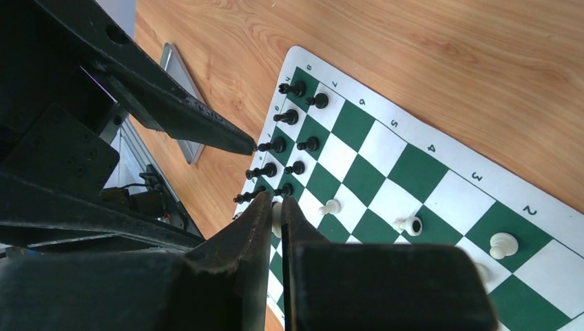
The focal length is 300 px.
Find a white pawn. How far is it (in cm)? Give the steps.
Location: (503, 241)
Endpoints: (504, 232), (504, 256)
Apparent size = 256 − 232 = 24 px
Real size ≈ 1.6 cm
Depth = focal length × real size ÷ apparent size = 300 × 1.6 ÷ 24 = 20.0 cm
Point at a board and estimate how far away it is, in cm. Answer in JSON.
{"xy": [388, 165], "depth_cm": 26.0}
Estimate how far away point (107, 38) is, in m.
0.124
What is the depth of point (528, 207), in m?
0.194
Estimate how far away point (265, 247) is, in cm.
9.4
